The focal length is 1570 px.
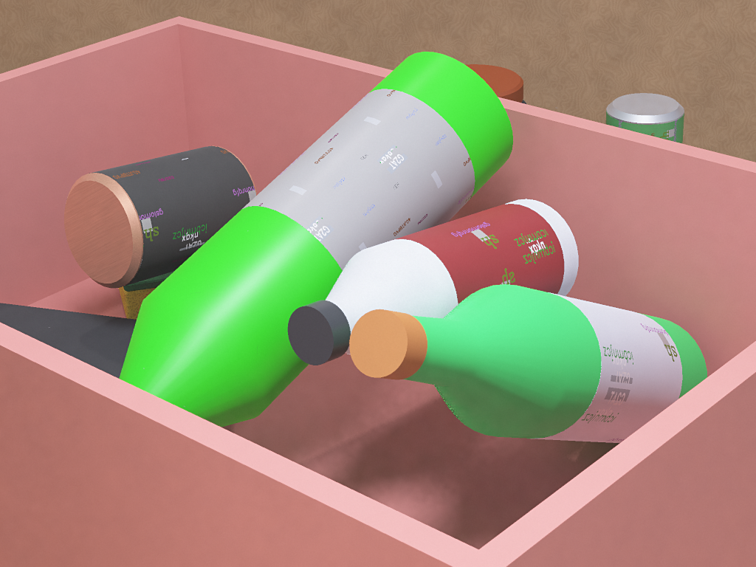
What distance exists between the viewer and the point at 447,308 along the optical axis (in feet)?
2.626

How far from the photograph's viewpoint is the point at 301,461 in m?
0.930

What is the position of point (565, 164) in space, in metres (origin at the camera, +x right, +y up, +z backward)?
(0.115, 0.073, -0.962)

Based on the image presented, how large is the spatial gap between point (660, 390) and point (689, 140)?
0.609m

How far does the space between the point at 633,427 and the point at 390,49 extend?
696mm

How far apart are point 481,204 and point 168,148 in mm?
285

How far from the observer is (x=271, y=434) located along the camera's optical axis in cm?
95.8

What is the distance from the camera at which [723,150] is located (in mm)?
1418

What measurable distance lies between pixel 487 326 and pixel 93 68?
481 mm

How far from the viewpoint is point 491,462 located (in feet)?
3.028

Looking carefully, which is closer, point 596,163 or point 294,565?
point 294,565

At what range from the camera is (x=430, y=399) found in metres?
0.990

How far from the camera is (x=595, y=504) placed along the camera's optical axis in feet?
1.959

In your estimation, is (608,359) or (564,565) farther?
(608,359)

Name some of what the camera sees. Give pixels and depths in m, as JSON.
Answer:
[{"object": "bottle", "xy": [311, 235], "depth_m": 0.845}]

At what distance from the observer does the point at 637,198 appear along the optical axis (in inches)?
36.77

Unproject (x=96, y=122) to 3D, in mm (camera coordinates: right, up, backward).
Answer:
(-202, 115, -1126)

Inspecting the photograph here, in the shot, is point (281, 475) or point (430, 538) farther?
point (281, 475)
